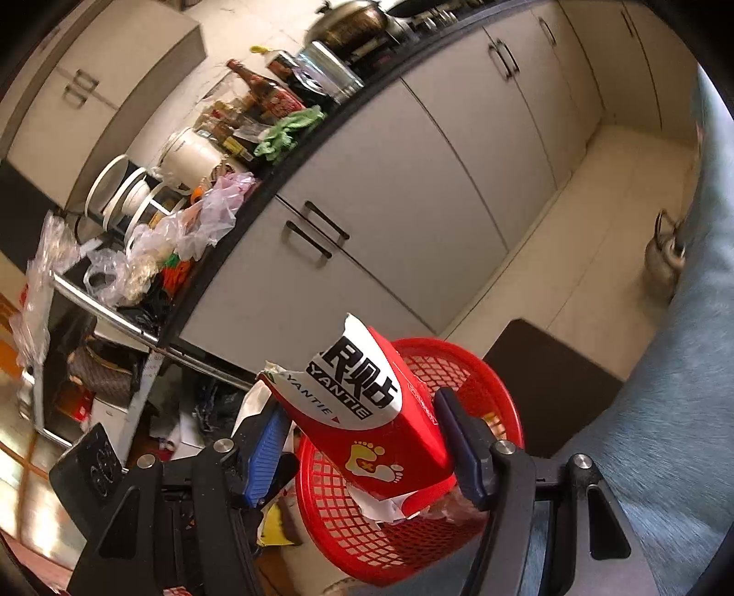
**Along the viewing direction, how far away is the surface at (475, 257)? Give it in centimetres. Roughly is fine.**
81cm

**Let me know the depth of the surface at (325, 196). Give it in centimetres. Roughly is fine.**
54cm

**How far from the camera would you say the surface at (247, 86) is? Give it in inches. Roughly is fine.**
25in

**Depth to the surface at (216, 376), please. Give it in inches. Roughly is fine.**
26in

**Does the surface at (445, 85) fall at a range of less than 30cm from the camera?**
no

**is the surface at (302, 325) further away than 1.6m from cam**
no

